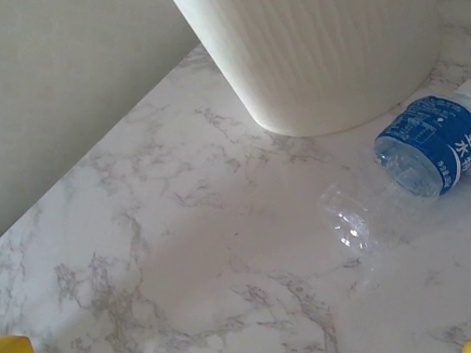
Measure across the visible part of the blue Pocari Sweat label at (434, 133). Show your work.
Actual size ≈ 5.9 cm
Endpoints: (407, 109), (470, 166)
Size in pixels = √((470 - 407)² + (166 - 109)²) = 85 px
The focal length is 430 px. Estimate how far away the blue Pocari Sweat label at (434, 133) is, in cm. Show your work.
Depth = focal length × actual size / size in pixels = 430 × 5.9 / 85 = 29.8 cm
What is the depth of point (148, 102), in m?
0.653
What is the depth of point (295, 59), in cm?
35.9
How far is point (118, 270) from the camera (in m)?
0.436
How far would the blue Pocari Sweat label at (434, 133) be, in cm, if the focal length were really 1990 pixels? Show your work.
Depth = focal length × actual size / size in pixels = 1990 × 5.9 / 85 = 138.1 cm
